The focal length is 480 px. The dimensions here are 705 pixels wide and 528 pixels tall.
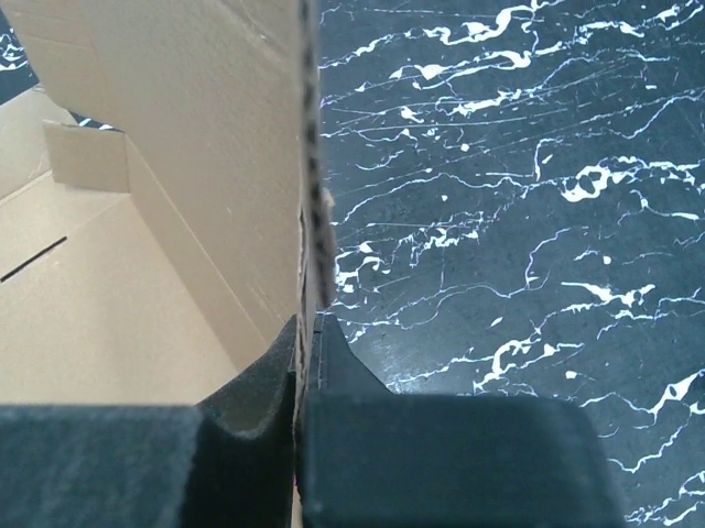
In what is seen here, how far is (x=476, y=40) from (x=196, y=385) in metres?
0.369

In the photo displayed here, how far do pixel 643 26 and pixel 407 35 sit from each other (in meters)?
0.206

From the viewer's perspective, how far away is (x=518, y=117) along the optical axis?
0.397 m

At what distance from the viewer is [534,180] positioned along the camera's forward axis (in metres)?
0.377

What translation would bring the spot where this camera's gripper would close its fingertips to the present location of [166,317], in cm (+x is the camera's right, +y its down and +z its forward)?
(-12.4, 2.0, 19.7)

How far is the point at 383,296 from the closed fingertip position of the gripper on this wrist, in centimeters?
20.4

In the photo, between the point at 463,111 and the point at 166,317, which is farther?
the point at 463,111

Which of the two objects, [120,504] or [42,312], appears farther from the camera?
[42,312]

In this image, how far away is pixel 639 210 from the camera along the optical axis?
0.366 m

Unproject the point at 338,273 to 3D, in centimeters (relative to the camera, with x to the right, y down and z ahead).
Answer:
(-1.1, 0.7, 35.7)

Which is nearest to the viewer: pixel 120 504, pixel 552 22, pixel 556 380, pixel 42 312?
pixel 120 504

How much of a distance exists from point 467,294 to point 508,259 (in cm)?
4.2

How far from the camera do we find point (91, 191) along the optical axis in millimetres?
382

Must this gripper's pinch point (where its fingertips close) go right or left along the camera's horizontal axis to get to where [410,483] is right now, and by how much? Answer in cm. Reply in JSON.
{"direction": "right", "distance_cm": 1.6}

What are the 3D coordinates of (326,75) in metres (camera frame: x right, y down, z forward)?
(-0.023, -0.165, 0.418)

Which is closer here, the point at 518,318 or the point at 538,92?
the point at 518,318

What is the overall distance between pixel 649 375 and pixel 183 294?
0.331 metres

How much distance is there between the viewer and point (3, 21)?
0.454 m

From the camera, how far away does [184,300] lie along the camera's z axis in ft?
1.144

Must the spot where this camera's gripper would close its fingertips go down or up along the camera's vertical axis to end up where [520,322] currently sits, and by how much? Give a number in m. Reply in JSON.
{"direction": "down", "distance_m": 0.023}

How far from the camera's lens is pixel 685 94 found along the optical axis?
0.400 metres

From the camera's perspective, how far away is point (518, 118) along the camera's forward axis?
396 mm

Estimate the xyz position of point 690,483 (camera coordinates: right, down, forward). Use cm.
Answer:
(21.3, 13.9, 30.4)

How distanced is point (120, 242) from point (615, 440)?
14.98 inches

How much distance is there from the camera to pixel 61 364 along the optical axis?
0.336m

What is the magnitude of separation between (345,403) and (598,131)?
424 mm

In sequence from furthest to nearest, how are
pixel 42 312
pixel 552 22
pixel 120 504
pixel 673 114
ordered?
pixel 552 22 → pixel 673 114 → pixel 42 312 → pixel 120 504
